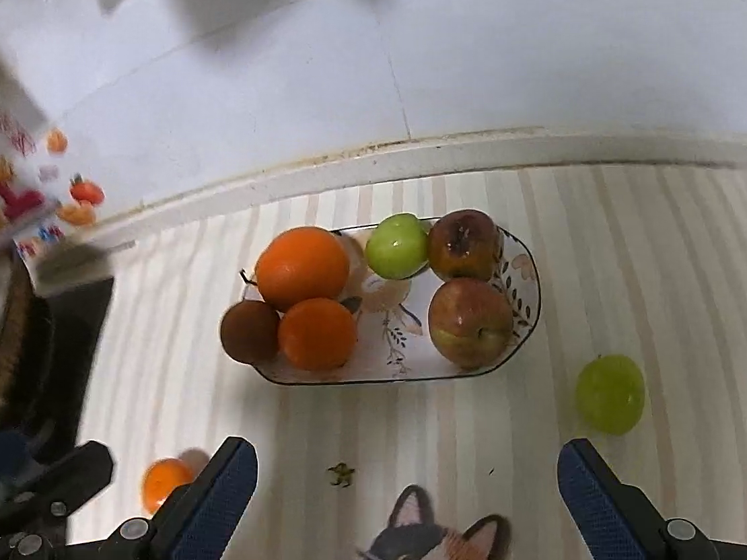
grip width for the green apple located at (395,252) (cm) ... 5.3
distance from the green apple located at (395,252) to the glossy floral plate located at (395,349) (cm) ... 8.2
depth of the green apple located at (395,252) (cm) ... 34.4
